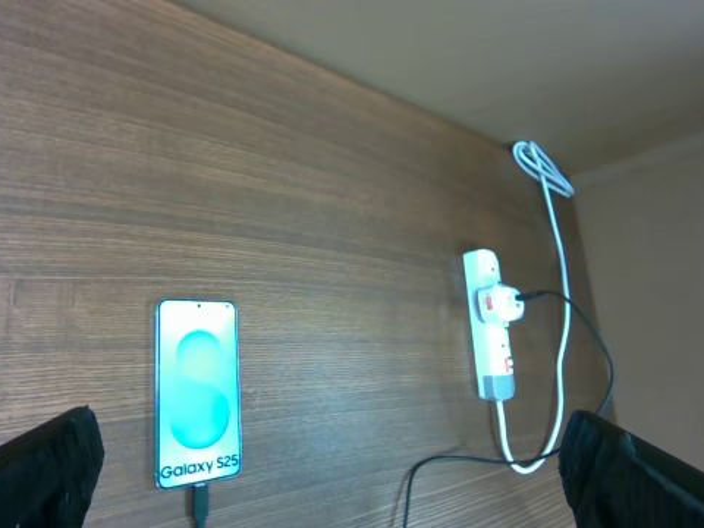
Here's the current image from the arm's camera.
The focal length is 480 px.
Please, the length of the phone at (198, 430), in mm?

About 143 millimeters.

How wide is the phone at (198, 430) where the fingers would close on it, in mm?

About 69 millimeters.

